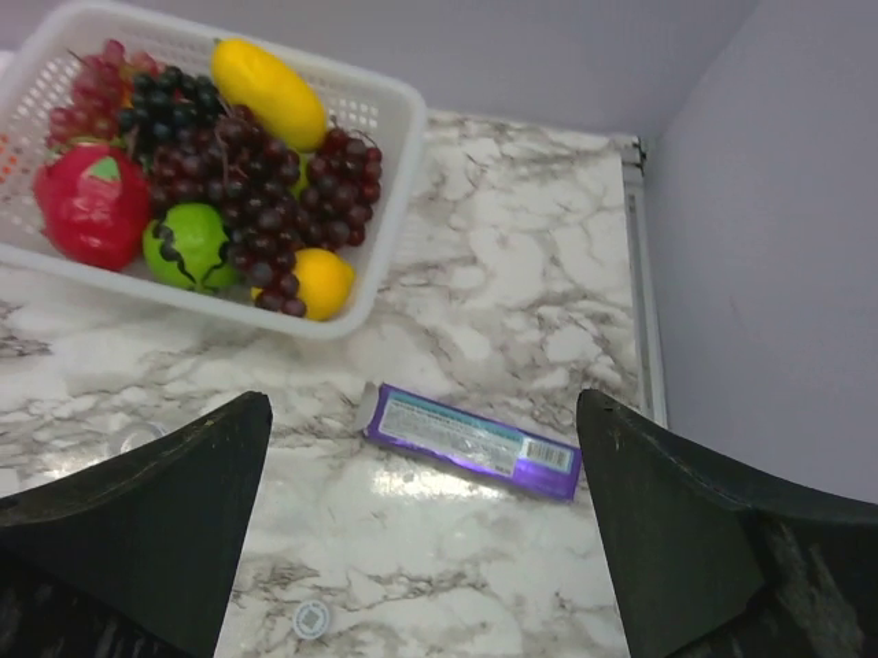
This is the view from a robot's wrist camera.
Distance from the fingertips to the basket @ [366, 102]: 44.2 cm.
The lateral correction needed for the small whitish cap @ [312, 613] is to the left.
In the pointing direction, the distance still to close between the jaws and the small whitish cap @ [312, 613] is 2.3 cm.
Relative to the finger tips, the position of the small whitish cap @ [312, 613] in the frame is lower.
